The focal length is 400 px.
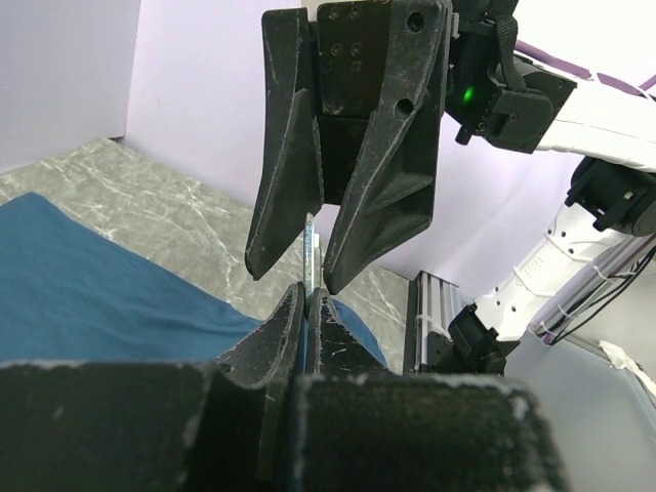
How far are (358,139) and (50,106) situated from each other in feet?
2.243

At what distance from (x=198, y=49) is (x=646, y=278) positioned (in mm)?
1035

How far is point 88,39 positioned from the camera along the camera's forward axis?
26.07 inches

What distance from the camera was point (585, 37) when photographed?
0.597 m

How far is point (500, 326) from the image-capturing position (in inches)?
20.81

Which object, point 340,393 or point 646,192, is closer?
point 340,393

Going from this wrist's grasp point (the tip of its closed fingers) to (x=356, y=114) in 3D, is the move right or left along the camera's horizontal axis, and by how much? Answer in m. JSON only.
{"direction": "right", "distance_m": 0.021}

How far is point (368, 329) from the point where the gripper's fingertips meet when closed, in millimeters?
535

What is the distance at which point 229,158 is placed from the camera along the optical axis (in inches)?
33.30

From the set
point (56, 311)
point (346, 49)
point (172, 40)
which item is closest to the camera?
point (346, 49)

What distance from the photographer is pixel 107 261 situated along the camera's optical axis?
0.573 meters

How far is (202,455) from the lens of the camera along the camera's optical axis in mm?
36

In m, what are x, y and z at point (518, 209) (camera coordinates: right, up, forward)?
(0.374, 0.076, 0.780)

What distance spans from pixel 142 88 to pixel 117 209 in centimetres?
29.1

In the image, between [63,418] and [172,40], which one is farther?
[172,40]

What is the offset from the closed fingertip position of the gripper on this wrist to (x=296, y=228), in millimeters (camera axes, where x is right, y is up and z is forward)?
(-9, 28, 48)

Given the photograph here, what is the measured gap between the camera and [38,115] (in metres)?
0.648

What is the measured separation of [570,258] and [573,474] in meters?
0.363

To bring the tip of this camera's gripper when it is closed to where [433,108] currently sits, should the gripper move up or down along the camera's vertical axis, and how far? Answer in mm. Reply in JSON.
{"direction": "up", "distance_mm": 79}

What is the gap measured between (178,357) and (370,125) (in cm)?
43.2

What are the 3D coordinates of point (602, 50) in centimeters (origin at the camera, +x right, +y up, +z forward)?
(41.7, 30.0, 60.1)

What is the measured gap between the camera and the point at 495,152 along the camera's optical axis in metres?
0.732

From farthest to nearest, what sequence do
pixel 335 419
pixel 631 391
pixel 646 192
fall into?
pixel 631 391 > pixel 646 192 > pixel 335 419

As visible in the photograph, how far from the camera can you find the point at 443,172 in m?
0.771

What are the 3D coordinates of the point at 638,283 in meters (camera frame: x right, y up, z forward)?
(0.682, -0.076, 0.869)

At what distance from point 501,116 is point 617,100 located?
0.456 ft

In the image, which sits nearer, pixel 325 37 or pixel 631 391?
pixel 325 37
